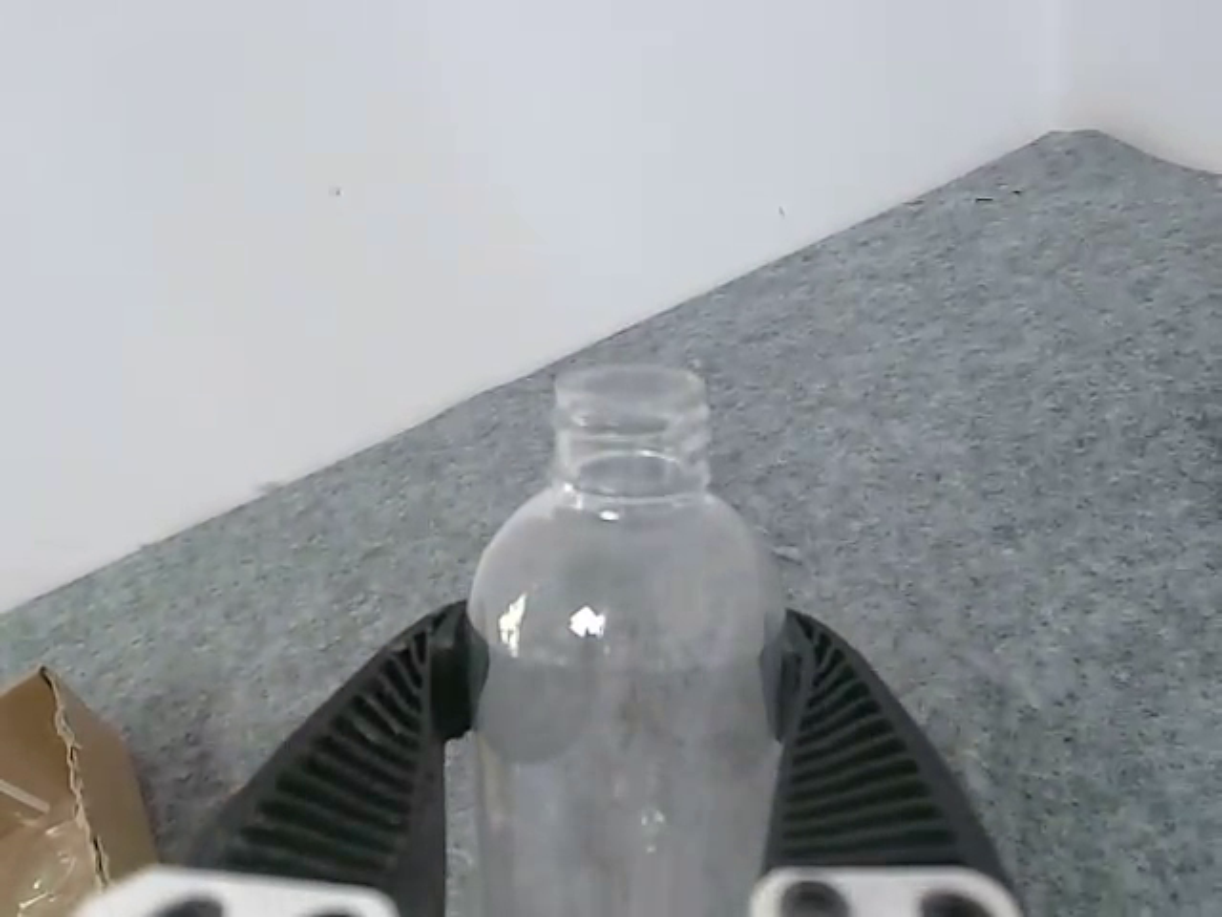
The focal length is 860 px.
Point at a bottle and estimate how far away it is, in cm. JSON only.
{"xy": [625, 610], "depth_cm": 11.8}
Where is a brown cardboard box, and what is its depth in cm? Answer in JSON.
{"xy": [52, 768], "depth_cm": 32.4}
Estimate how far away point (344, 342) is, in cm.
45.9
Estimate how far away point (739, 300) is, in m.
0.505
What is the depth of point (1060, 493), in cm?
31.9
